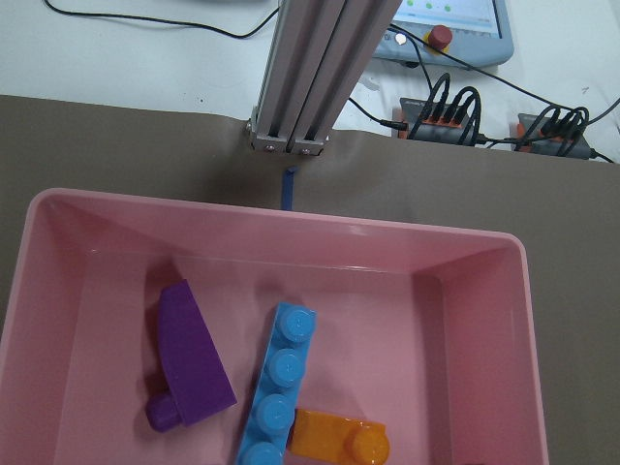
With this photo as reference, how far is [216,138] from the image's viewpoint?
40.2cm

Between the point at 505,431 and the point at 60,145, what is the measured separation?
40.6 centimetres

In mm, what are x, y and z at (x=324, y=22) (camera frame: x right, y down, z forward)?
(8, -124, 263)

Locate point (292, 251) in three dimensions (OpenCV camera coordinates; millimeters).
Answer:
(-14, 13, 354)

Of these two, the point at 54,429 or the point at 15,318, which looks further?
the point at 54,429

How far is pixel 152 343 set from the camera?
34.1cm

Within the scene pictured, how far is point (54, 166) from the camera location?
364 millimetres

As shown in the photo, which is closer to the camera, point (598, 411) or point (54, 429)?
point (54, 429)

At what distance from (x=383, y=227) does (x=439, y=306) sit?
5.43 inches

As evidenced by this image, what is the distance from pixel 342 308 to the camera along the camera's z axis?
0.384 metres

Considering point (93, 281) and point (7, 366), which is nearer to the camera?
point (7, 366)

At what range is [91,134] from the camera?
1.240ft

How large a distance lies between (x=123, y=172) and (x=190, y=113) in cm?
8.0

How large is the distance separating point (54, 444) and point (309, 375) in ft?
0.607

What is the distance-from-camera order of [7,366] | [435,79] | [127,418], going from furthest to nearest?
[435,79], [127,418], [7,366]

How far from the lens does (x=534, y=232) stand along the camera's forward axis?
0.457 m

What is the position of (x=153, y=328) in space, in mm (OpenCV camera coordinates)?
(-120, 72, 344)

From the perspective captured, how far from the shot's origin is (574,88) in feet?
2.250

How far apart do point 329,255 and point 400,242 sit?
60 mm

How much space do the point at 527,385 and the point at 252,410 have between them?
0.626 ft

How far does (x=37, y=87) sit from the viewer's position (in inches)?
19.20

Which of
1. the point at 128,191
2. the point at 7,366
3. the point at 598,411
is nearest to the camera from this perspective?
the point at 7,366

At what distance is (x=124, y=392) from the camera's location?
0.327 metres
